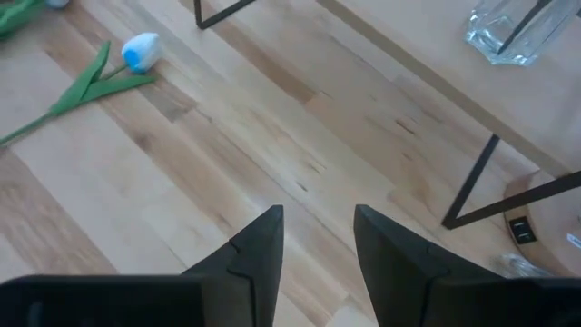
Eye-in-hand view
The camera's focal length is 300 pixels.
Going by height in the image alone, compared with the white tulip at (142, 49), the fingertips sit lower.
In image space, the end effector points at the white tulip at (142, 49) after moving up.
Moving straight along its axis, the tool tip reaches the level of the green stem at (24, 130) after 19.9cm.
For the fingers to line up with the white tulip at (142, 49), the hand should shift 18.2cm to the left.
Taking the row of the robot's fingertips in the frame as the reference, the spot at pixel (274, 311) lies below it.
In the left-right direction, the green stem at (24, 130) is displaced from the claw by 28.7cm to the left.
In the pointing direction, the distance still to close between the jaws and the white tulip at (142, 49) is 26.2cm.
